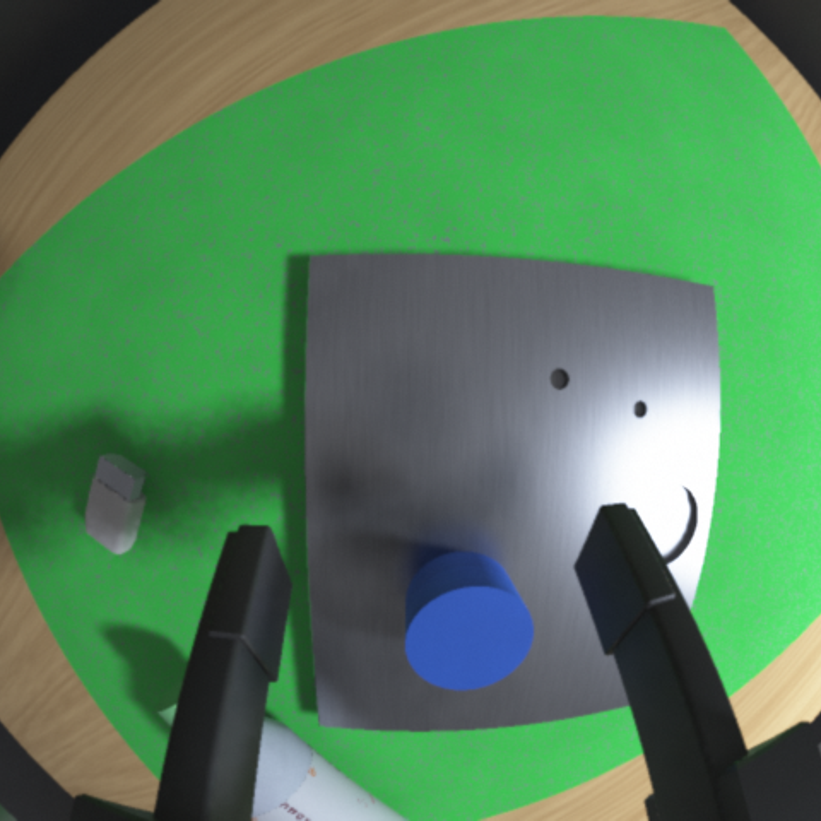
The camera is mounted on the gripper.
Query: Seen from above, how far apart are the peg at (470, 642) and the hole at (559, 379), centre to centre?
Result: Approximately 93 millimeters
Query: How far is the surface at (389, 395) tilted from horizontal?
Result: Approximately 0 degrees
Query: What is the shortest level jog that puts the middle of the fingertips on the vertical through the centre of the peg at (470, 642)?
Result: Approximately 43 millimeters
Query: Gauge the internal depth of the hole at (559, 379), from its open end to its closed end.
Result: Approximately 5 millimeters
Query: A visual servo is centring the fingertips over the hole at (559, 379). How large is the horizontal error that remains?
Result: Approximately 67 millimeters
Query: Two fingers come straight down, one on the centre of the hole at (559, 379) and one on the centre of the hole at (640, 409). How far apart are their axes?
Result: Approximately 38 millimeters
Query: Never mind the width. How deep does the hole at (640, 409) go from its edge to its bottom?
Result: Approximately 4 millimeters
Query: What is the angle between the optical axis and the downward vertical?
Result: Approximately 2 degrees
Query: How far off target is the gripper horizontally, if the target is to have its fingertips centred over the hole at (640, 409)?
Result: Approximately 93 millimeters
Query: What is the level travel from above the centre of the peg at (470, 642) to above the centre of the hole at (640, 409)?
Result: Approximately 104 millimeters
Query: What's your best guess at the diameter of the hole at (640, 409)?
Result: Approximately 7 millimeters
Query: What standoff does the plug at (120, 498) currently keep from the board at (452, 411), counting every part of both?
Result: Approximately 75 millimeters
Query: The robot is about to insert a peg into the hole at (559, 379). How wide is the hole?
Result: Approximately 8 millimeters
